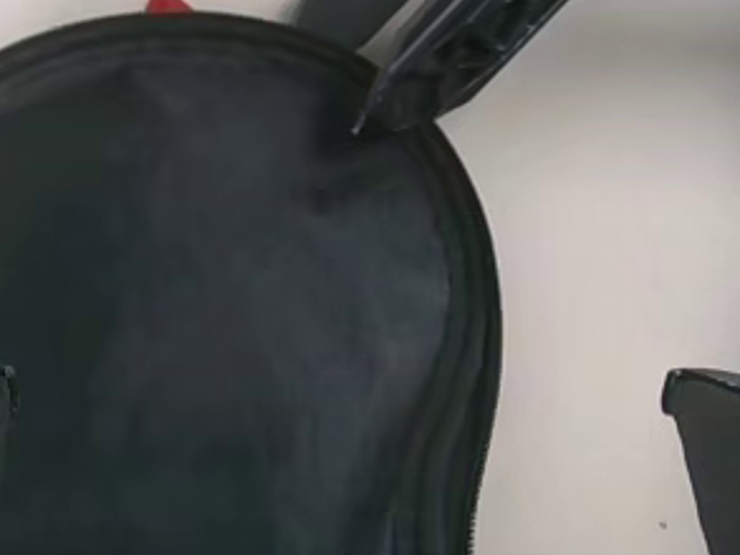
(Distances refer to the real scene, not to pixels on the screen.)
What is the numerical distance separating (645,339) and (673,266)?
2.6cm

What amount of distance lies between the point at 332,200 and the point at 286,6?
0.319 feet

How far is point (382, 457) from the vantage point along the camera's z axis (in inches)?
9.16

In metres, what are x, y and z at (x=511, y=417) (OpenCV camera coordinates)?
(0.033, 0.034, 0.243)

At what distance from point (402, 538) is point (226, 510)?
0.040 meters

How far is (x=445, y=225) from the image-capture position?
27.1 cm

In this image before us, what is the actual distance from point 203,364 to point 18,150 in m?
0.087

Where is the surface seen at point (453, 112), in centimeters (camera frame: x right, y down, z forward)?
(2.4, -4.9, 30.2)

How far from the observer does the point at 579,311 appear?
0.867 feet

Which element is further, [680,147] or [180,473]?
[680,147]

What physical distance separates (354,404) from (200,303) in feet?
0.155

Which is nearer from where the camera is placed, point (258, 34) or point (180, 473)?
point (180, 473)

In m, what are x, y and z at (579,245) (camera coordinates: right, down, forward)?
(0.056, -0.008, 0.277)

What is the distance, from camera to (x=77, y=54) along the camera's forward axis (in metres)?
0.292

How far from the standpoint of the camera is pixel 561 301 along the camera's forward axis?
0.869 ft

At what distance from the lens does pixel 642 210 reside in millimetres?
287

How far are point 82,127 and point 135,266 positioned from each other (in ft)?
0.167

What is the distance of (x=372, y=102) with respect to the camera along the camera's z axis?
26.7cm

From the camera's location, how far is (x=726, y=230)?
0.286m

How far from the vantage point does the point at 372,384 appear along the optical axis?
0.243 m
